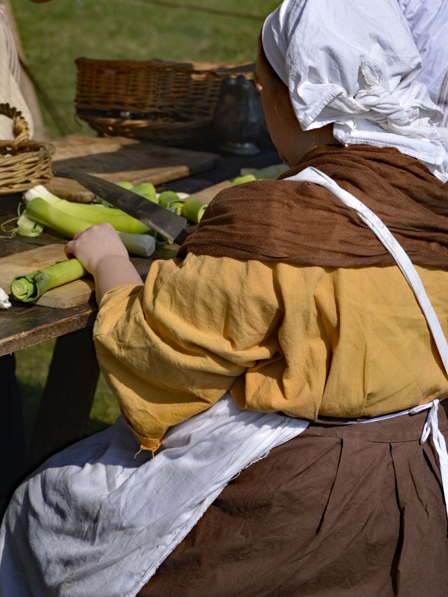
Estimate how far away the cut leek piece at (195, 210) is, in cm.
271.7
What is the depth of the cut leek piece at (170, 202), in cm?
280.3
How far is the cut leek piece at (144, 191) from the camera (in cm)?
279.3
